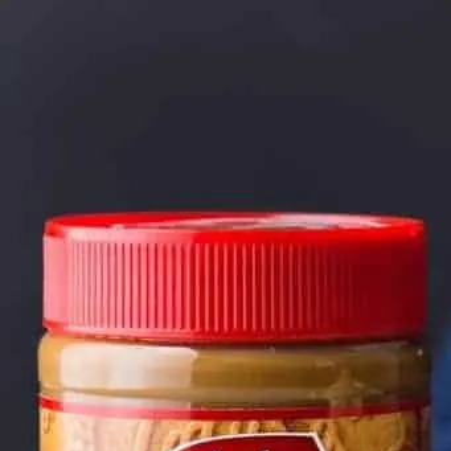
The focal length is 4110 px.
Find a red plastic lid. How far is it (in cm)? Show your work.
Pixel: (234, 278)
Edge pixels: (44, 275), (425, 278)
Size in pixels = sqrt((425 - 44)^2 + (278 - 275)^2) = 381 px
Physical size ≈ 7.4 cm
Depth = focal length * physical size / size in pixels = 4110 * 7.4 / 381 = 79.8 cm
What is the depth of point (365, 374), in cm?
79.9
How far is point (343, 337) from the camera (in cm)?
79.6
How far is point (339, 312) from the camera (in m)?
0.795
